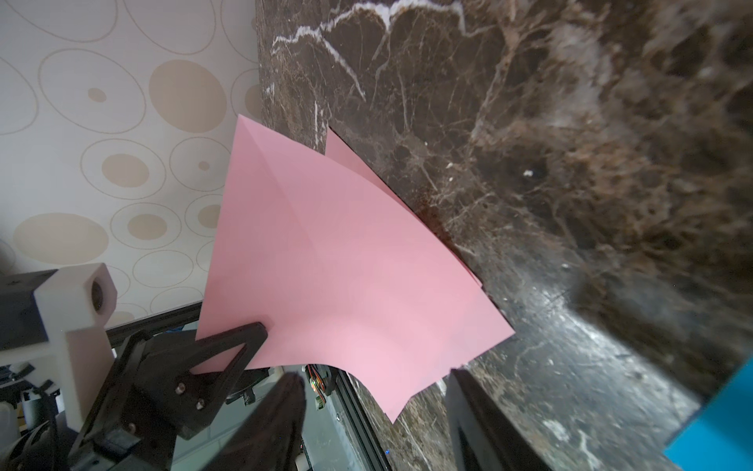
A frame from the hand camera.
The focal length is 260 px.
From the wrist camera view, is the pink paper located at (330, 265) on the gripper's left side? -> yes
Determine if the end effector, advanced 150 mm along its pointing direction, would still be short of the pink paper located at (330, 265). -> no
